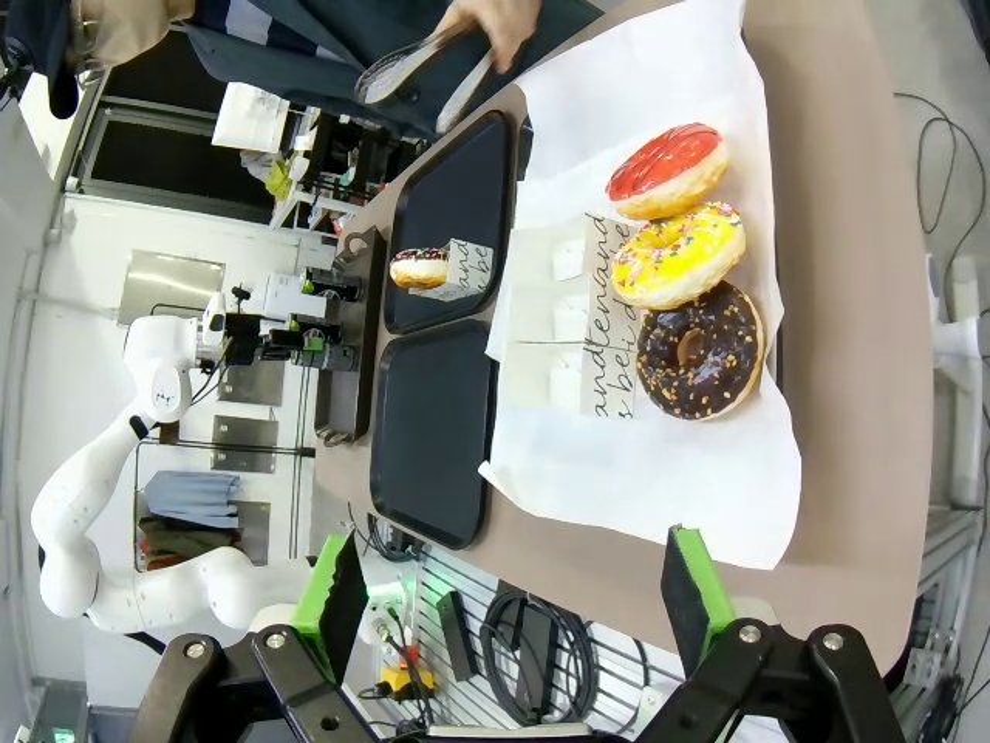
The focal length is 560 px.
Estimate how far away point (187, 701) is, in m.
0.073
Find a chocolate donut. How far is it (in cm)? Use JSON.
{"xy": [699, 356], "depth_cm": 32.7}
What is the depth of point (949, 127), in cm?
64.8
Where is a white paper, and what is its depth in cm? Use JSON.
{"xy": [675, 65], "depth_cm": 38.7}
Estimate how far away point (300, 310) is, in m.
1.054
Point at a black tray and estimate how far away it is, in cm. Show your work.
Pixel: (430, 441)
Endpoints: (425, 536), (438, 329)
Span in the image = √((438 - 425)² + (536 - 329)²) = 207 px
Actual span ≈ 27.1 cm
Depth = focal length × actual span / span in the image = 560 × 27.1 / 207 = 73.3 cm
